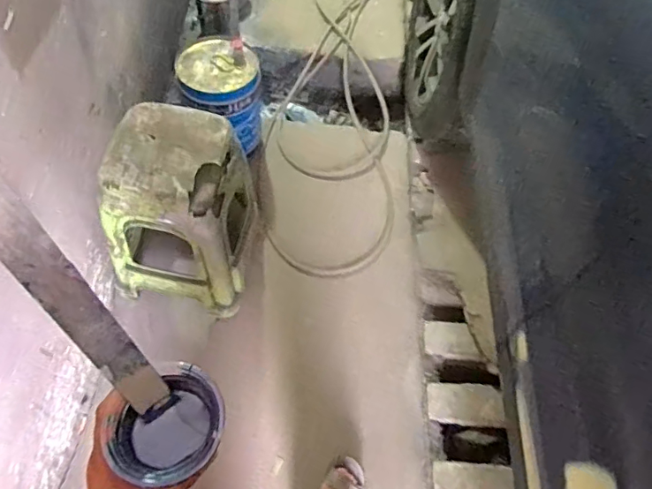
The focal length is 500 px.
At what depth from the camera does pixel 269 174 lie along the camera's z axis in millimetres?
1880

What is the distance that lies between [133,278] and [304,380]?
574 mm

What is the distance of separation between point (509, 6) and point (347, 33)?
48.88 inches

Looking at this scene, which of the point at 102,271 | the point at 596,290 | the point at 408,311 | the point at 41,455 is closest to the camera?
the point at 596,290

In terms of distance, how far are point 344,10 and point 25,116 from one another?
169.0cm

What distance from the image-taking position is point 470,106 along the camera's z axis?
134.9 cm

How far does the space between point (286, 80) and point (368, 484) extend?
65.44 inches

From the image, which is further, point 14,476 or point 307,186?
point 307,186

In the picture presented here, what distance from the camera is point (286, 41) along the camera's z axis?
2.165 metres

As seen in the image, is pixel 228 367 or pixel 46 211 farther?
pixel 228 367

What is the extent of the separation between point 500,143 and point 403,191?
694mm

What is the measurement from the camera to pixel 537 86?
1.056m

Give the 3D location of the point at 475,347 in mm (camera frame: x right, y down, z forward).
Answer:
(453, 314, 1537)

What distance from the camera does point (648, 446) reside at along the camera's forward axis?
77.3cm

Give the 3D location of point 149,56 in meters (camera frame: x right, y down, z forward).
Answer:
(-0.624, -0.663, 1.738)

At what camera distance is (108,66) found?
1.409m

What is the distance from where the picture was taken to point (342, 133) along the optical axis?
77.24 inches

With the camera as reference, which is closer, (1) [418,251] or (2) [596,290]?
(2) [596,290]

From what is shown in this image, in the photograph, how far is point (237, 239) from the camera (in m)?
1.475

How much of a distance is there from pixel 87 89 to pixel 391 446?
4.100ft

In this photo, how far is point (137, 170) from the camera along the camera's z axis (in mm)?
1152

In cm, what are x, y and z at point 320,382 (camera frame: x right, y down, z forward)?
(-1.8, 39.6, 141.4)

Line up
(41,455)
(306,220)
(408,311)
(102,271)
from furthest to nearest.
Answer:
(306,220) → (408,311) → (102,271) → (41,455)
